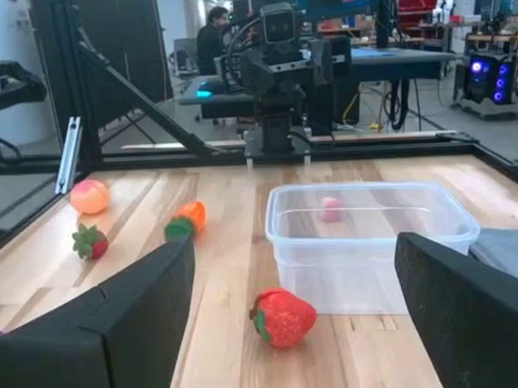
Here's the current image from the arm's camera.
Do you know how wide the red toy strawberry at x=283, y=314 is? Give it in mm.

45

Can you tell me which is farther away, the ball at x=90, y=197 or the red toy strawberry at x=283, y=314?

ball

